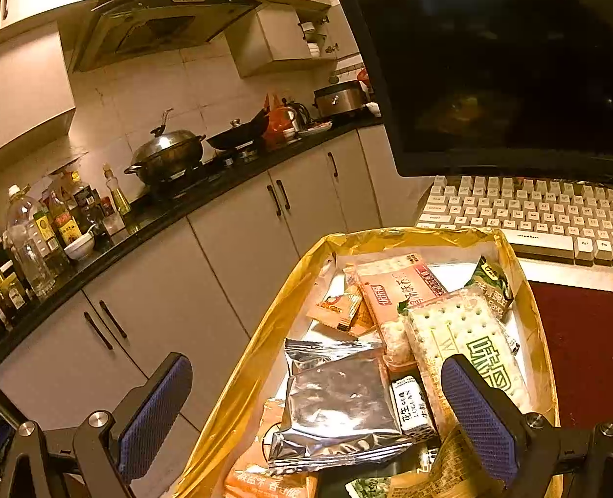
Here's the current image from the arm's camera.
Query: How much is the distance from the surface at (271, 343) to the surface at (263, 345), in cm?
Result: Approx. 1.0 cm.
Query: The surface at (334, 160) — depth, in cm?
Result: Approx. 144.2 cm.
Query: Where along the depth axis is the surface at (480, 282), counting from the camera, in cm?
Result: Approx. 20.5 cm.
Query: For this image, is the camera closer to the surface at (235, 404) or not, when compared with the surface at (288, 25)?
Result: Yes.
